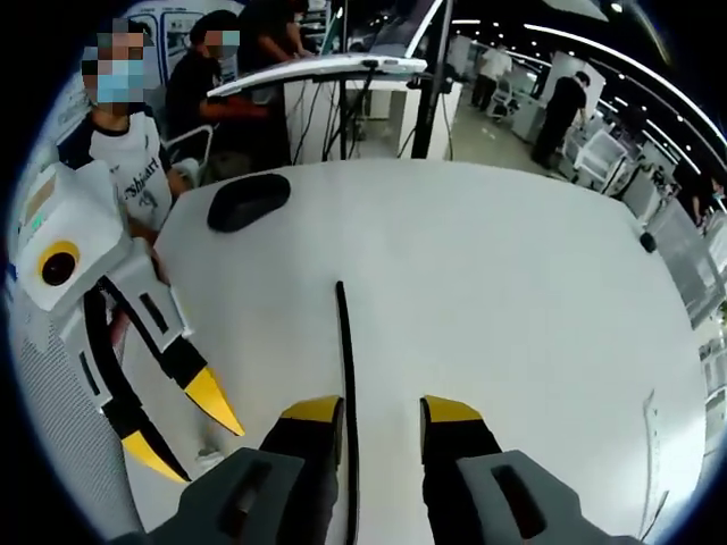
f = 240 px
the point at column 375, row 124 depth estimate (centimetres):
216
z offset the point at column 490, row 185 from the point at column 353, row 394 (centimetres):
16
the point at column 490, row 185 to the point at column 332, row 98 straight line (centimetres):
131
3D distance between the point at column 353, row 394 and the point at column 375, row 124 (centimetres):
267
est. distance the point at column 517, row 358 to the point at column 358, row 424 (centimetres):
13
